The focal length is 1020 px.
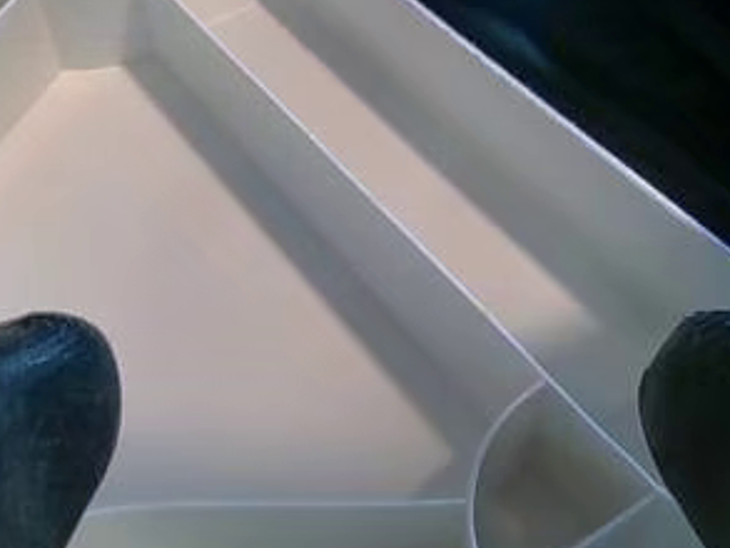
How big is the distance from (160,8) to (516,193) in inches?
4.07

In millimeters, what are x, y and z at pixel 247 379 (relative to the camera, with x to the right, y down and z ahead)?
(-23, 21, 201)

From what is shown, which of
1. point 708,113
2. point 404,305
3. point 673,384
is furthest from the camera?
point 708,113

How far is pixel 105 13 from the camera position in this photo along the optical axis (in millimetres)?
260

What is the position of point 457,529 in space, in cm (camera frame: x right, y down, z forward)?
(1.5, 4.2, 16.5)

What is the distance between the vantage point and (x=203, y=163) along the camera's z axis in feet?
0.787

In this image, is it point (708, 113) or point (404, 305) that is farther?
point (708, 113)

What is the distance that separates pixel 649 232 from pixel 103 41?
0.485 ft

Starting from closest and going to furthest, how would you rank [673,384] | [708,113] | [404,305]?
1. [673,384]
2. [404,305]
3. [708,113]

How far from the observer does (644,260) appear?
20.6cm

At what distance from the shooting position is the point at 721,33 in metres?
0.302

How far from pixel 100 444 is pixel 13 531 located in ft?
0.071

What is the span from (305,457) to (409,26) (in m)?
0.113

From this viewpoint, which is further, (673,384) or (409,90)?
(409,90)

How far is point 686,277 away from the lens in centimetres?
19.8

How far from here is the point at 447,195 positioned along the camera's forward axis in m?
0.232

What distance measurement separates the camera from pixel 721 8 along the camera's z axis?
0.307m

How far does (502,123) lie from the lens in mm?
229

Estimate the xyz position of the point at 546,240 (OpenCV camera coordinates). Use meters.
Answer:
(0.039, -0.007, 0.219)

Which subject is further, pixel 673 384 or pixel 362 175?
pixel 362 175

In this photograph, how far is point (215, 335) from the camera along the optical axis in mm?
209

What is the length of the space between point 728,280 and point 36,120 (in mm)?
168
